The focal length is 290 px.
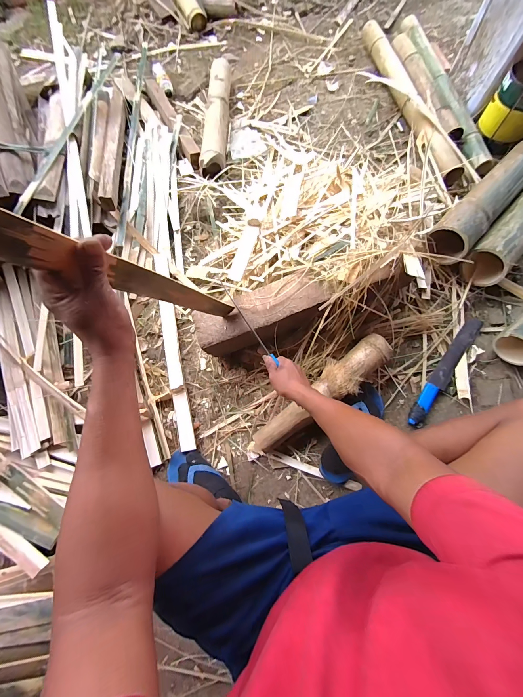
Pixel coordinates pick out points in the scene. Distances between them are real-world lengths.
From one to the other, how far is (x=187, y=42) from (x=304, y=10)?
0.678m

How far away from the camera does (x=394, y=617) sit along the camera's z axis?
0.261 meters

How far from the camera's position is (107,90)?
127.9 cm

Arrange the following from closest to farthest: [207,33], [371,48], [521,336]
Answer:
[521,336] < [371,48] < [207,33]

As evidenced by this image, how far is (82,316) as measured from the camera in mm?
284

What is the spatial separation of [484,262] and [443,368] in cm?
33.1

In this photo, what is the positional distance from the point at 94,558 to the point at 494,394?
969 mm

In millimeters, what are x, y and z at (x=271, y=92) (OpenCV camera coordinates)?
(46, -1167, 1301)

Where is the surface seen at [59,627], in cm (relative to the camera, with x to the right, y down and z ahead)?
(-15.9, 21.9, 22.4)

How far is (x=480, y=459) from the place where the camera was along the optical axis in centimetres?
46.4

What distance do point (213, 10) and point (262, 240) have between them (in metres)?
1.664

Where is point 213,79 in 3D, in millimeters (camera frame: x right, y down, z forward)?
(-206, -1153, 1227)

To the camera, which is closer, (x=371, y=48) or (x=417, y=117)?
(x=417, y=117)

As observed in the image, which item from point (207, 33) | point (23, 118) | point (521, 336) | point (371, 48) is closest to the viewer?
point (521, 336)

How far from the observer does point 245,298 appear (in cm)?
74.6

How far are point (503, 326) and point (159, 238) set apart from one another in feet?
3.673

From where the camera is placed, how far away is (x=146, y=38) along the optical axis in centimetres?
147.5

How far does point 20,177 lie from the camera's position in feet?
2.940

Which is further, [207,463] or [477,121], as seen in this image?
[477,121]

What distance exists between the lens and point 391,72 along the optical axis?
4.035 ft

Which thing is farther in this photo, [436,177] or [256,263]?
[436,177]

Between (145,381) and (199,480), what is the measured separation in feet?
1.008

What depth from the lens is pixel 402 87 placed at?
3.822ft
